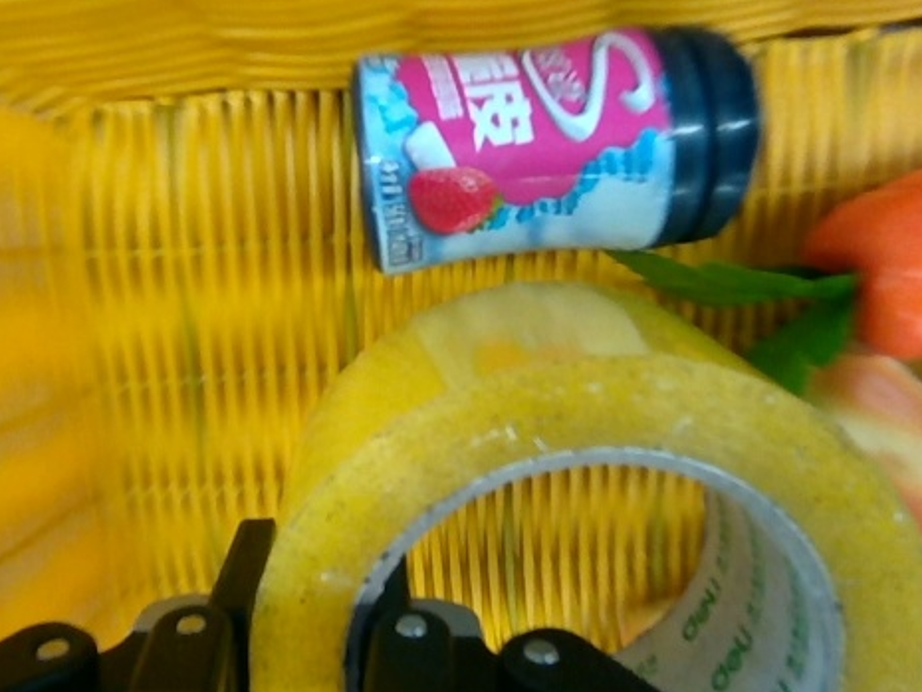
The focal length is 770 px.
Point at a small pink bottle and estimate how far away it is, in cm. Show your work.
Location: (550, 149)
Opposite edges: (362, 165), (761, 125)
Size in pixels = sqrt((761 - 362)^2 + (165 - 125)^2) = 401 px
True size: about 7.9 cm
Depth = focal length * true size / size in pixels = 770 * 7.9 / 401 = 15.2 cm
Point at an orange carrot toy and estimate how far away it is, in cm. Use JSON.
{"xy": [917, 250], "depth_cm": 16.9}
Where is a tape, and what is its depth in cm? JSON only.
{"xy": [609, 548], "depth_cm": 22.9}
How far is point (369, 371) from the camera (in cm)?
13.7
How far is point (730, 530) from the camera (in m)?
0.158
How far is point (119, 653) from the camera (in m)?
0.118
